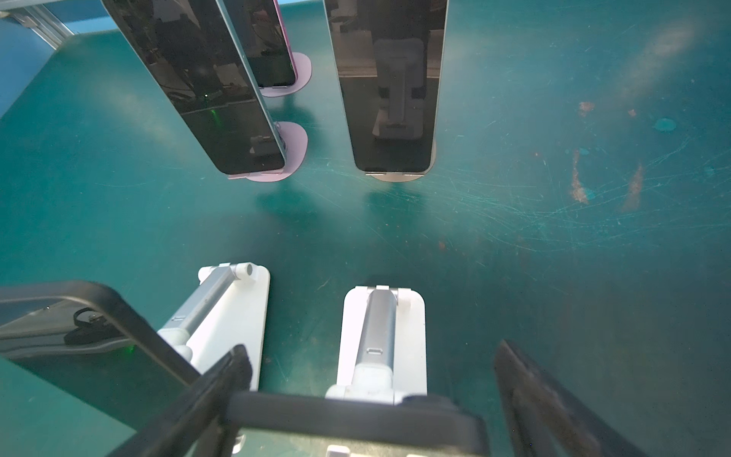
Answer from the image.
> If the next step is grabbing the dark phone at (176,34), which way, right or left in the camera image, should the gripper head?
left
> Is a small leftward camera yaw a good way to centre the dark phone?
yes
